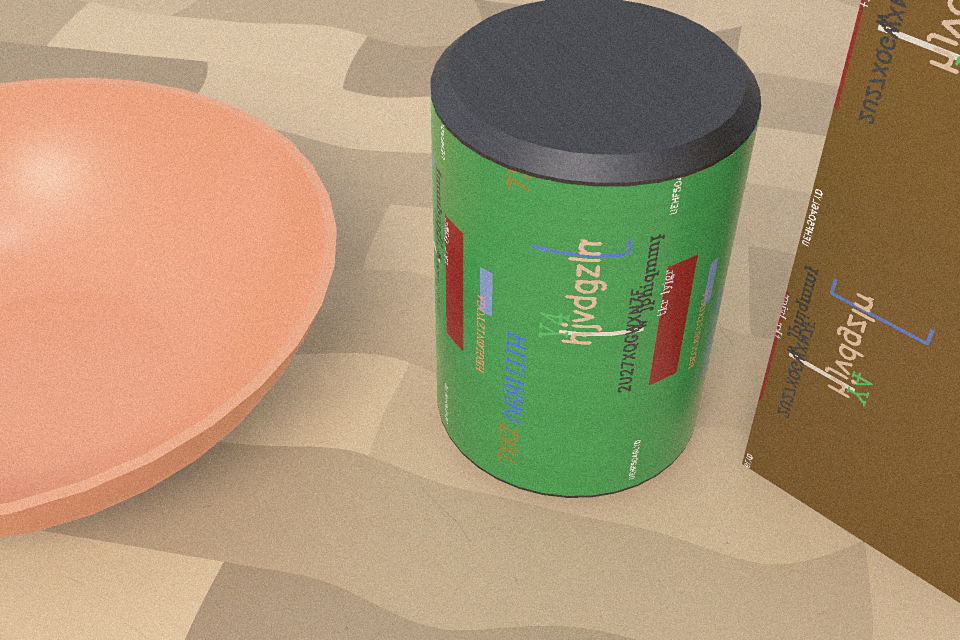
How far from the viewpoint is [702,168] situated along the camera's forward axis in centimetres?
23.8

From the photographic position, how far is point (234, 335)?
1.104 feet

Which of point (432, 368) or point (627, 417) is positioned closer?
point (627, 417)

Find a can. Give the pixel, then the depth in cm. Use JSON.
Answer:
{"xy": [583, 236], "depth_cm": 24.3}

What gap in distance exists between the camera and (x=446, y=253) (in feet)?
0.90

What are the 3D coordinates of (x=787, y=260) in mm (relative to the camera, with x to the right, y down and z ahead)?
(101, -20, 380)

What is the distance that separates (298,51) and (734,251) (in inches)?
7.98

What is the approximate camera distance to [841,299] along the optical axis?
26.2cm

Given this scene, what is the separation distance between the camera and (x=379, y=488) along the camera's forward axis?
0.31m

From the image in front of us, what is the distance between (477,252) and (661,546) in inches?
3.73

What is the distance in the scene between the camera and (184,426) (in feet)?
1.03

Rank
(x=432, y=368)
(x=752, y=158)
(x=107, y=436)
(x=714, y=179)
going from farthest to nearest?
(x=752, y=158)
(x=432, y=368)
(x=107, y=436)
(x=714, y=179)

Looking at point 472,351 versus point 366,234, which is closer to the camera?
point 472,351

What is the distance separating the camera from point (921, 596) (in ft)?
0.94

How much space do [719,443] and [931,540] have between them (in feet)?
0.21

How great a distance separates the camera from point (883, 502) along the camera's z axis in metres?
0.28

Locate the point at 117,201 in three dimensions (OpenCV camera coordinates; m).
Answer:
(-0.116, -0.038, 0.370)

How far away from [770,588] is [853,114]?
121mm
